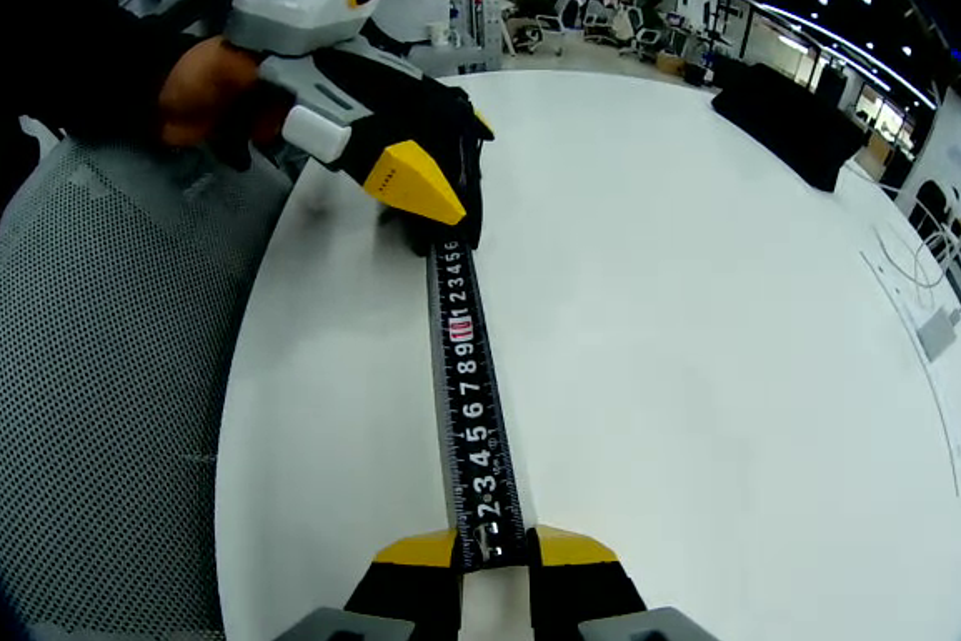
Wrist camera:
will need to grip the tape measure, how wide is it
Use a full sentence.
Measured across, the tape measure comes to 25 mm.
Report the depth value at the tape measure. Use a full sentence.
The tape measure has a depth from the camera of 128 mm.
